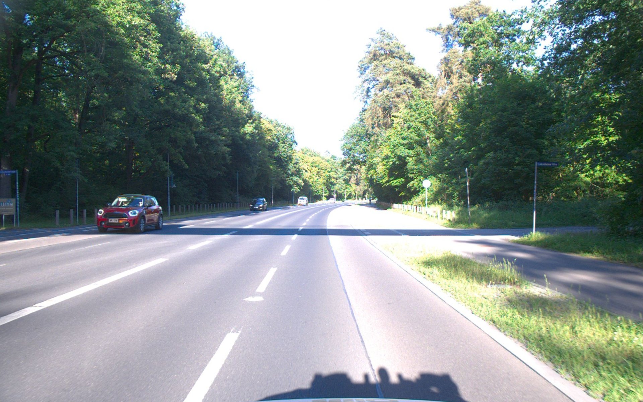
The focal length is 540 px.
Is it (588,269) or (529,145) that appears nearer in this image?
(588,269)

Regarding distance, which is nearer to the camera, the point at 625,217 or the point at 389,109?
the point at 625,217

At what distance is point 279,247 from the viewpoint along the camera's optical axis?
17.3 m

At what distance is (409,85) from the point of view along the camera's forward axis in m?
70.5

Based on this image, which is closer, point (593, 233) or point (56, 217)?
point (593, 233)

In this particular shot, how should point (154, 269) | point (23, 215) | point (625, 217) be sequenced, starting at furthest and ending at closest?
point (23, 215) → point (625, 217) → point (154, 269)

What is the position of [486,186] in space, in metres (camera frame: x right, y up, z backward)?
(11.95, 0.79, -40.40)

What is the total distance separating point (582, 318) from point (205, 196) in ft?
207

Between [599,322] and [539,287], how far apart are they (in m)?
3.23

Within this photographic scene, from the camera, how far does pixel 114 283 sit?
980cm

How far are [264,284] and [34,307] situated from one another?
370 cm

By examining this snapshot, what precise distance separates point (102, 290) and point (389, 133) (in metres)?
56.9

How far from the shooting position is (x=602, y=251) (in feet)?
48.7

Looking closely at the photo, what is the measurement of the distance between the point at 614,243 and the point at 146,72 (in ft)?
77.2

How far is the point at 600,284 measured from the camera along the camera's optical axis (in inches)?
391

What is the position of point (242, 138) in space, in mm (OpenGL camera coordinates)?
(-10199, 6774, -65216)

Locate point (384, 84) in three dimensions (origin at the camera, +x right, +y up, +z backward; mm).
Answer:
(7761, 14468, -72579)

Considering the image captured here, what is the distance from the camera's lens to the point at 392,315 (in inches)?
291

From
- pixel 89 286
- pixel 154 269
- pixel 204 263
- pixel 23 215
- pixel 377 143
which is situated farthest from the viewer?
pixel 377 143

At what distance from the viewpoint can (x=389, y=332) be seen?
639cm

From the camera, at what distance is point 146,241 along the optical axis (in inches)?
743

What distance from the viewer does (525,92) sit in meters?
36.6

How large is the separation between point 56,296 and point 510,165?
1292 inches
